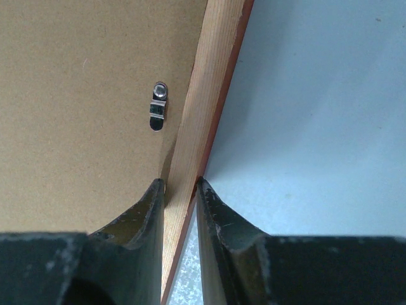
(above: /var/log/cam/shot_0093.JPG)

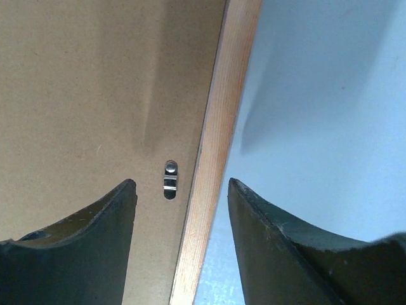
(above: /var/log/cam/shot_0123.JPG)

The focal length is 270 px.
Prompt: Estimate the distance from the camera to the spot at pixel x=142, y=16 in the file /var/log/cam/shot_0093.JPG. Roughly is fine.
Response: Relative to the camera, the spot at pixel x=142, y=16 in the file /var/log/cam/shot_0093.JPG sits at a depth of 5 inches.

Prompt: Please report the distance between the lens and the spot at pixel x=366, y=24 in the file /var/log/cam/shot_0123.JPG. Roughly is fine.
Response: The distance between the lens and the spot at pixel x=366, y=24 in the file /var/log/cam/shot_0123.JPG is 5 inches.

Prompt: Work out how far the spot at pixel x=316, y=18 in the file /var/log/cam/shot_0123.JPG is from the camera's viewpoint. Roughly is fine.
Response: The estimated depth of the spot at pixel x=316, y=18 in the file /var/log/cam/shot_0123.JPG from the camera is 5 inches.

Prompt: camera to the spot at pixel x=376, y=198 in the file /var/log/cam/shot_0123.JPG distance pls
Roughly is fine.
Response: Measured from the camera, the spot at pixel x=376, y=198 in the file /var/log/cam/shot_0123.JPG is 6 inches away.

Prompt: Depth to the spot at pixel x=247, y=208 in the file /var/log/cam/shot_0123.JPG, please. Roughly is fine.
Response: The distance between the lens and the spot at pixel x=247, y=208 in the file /var/log/cam/shot_0123.JPG is 4 inches.

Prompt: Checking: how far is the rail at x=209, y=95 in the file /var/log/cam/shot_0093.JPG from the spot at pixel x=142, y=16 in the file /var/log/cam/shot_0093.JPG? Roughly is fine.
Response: Between the rail at x=209, y=95 in the file /var/log/cam/shot_0093.JPG and the spot at pixel x=142, y=16 in the file /var/log/cam/shot_0093.JPG, the distance is 2 inches.

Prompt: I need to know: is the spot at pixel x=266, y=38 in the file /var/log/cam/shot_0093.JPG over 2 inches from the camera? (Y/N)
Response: Y

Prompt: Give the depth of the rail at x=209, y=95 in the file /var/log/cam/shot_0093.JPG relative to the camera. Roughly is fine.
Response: As far as I can tell, the rail at x=209, y=95 in the file /var/log/cam/shot_0093.JPG is 5 inches from the camera.

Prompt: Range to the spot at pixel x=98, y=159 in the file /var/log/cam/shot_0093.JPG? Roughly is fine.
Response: The spot at pixel x=98, y=159 in the file /var/log/cam/shot_0093.JPG has a depth from the camera of 7 inches.

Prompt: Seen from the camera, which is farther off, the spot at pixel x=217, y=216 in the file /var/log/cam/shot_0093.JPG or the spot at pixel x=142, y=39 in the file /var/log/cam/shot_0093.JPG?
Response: From the camera's viewpoint, the farther of the spot at pixel x=217, y=216 in the file /var/log/cam/shot_0093.JPG and the spot at pixel x=142, y=39 in the file /var/log/cam/shot_0093.JPG is the spot at pixel x=142, y=39 in the file /var/log/cam/shot_0093.JPG.

